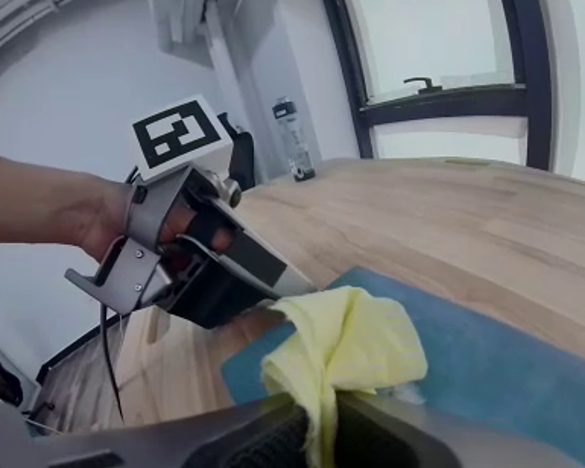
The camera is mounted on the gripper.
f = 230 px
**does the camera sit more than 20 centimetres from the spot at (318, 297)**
No

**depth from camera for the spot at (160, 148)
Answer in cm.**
Approx. 14.5 centimetres

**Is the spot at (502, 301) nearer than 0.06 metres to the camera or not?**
No

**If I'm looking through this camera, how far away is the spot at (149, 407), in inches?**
Approx. 5.6 inches

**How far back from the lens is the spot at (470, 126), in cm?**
Approx. 71.4 centimetres

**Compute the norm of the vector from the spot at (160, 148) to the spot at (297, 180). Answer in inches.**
Approx. 24.8 inches

